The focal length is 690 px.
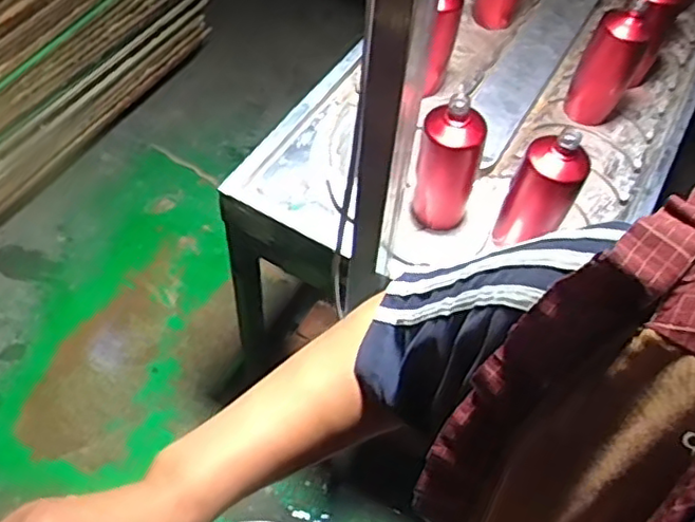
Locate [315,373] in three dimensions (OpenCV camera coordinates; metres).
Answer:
(-0.021, 0.072, 0.437)

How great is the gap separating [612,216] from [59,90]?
50.83 inches

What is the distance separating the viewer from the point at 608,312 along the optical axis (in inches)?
8.90

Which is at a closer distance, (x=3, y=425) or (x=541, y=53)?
(x=541, y=53)

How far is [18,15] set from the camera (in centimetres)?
146.3

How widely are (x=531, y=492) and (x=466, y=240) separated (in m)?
0.718

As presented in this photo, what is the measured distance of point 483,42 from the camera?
3.986 ft

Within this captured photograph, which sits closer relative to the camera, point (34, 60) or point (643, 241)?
point (643, 241)

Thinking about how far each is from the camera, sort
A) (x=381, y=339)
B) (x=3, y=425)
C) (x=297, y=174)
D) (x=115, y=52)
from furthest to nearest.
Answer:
1. (x=115, y=52)
2. (x=3, y=425)
3. (x=297, y=174)
4. (x=381, y=339)

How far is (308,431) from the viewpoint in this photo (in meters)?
0.422

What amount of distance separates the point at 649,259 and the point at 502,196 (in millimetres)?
806

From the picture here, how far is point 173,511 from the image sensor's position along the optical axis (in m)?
0.380

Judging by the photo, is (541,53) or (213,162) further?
(213,162)

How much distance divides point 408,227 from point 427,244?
0.036m

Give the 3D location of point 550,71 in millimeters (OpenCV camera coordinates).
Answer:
(345, -322, 1162)

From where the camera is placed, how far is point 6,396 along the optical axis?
145.3cm

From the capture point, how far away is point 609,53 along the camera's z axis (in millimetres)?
1008

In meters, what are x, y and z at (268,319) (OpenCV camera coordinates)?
(-0.156, 0.116, 1.360)

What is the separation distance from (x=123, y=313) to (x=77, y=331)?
0.105 meters

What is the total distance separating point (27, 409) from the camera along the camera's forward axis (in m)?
1.433

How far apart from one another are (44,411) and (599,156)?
1.194 metres

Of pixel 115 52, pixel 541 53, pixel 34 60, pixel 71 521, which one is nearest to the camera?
pixel 71 521

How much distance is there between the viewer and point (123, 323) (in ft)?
5.175
